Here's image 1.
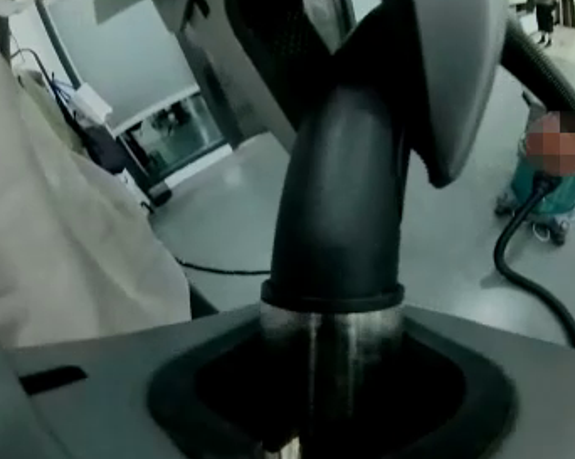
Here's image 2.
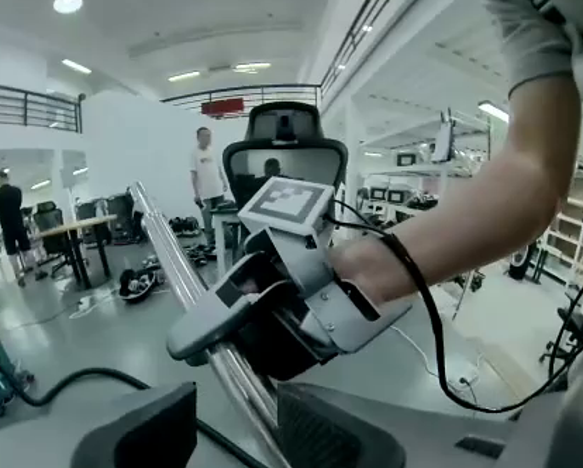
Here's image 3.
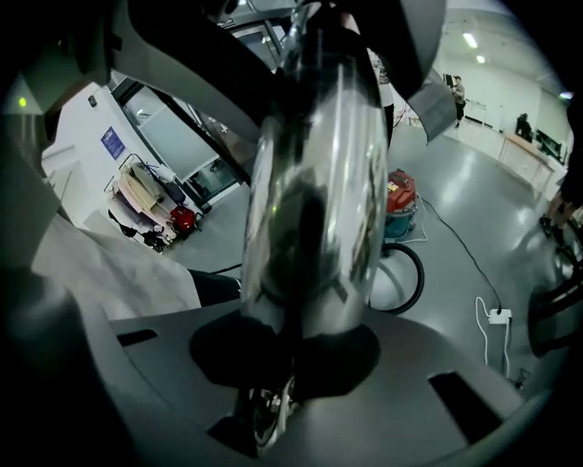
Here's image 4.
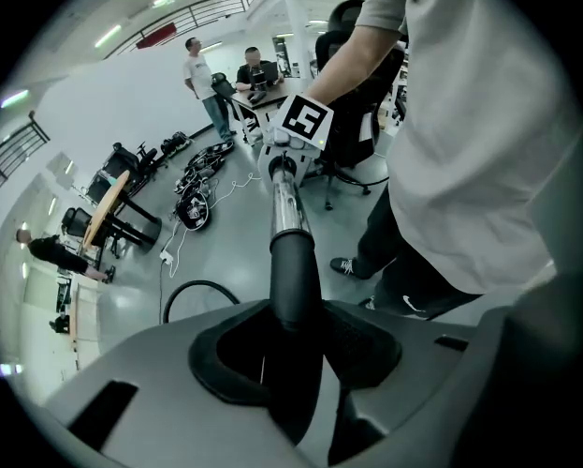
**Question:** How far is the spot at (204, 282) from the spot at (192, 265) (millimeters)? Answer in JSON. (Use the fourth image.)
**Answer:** {"value_mm": 250}

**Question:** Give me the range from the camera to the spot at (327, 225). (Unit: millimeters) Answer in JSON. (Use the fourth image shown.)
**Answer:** {"value_mm": 1117}

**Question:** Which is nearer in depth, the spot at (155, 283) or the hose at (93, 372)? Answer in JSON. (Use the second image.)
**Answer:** {"value": "hose at (93, 372)"}

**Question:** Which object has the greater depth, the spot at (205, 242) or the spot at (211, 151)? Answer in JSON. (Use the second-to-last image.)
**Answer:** {"value": "spot at (211, 151)"}

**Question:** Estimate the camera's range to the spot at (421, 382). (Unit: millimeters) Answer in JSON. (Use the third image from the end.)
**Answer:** {"value_mm": 954}

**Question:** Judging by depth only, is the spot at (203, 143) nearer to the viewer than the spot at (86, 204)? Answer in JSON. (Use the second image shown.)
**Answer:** {"value": true}

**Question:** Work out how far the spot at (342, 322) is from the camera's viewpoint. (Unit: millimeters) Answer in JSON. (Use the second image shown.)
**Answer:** {"value_mm": 149}

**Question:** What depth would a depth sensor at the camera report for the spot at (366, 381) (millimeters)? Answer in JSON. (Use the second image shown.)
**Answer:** {"value_mm": 967}

